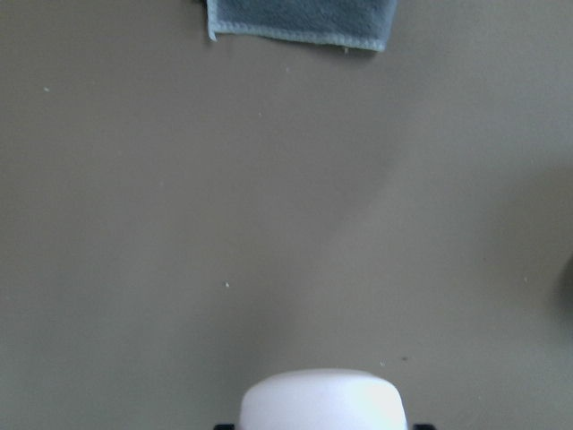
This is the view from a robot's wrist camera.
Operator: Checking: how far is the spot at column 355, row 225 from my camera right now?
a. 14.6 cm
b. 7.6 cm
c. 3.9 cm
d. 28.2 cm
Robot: d
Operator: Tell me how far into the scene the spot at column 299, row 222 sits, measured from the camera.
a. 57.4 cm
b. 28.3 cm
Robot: b
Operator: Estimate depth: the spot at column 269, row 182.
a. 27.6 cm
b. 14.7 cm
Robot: a
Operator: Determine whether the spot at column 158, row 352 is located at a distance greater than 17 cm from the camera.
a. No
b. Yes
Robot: b
